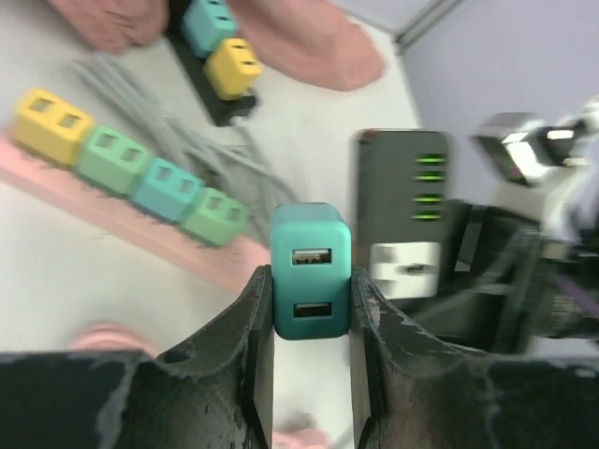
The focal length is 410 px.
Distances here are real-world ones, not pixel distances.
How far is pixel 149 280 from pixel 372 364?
29.2 centimetres

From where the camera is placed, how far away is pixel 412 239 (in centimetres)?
21.8

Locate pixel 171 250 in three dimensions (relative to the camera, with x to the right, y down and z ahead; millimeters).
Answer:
(-103, 21, 332)

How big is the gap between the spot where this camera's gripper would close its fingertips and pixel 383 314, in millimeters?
53

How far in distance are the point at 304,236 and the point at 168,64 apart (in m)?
0.374

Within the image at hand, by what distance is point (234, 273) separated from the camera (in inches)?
13.94

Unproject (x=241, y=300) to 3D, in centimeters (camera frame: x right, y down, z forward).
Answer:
(-1.5, 2.1, 11.1)

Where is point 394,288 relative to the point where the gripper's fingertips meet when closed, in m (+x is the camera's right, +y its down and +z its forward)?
(0.048, 0.017, 0.078)

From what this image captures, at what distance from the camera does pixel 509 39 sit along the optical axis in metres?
0.634

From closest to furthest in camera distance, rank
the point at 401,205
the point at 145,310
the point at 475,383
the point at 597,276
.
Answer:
the point at 475,383 < the point at 401,205 < the point at 597,276 < the point at 145,310

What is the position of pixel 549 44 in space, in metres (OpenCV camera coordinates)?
(0.377, -0.271, 0.585)

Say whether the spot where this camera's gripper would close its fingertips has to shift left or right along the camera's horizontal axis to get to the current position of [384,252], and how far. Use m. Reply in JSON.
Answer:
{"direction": "right", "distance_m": 0.040}

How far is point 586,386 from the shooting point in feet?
0.104

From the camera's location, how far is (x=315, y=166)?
1.638ft

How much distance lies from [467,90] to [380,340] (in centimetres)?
72.3

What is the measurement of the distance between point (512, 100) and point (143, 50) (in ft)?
1.798

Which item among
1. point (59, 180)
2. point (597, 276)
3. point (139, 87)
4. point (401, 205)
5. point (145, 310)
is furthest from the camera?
point (139, 87)

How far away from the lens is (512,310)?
21.6cm

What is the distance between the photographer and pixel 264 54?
498mm

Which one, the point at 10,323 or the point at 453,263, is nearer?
the point at 453,263

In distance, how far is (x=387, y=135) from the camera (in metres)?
0.205

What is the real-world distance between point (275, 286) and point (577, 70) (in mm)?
639

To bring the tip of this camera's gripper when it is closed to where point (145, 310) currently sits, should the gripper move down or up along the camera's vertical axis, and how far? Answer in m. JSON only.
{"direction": "down", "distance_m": 0.049}

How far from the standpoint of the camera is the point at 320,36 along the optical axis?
19.65 inches

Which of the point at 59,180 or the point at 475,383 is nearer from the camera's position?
the point at 475,383

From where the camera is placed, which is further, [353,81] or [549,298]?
[353,81]

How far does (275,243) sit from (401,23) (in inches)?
30.46
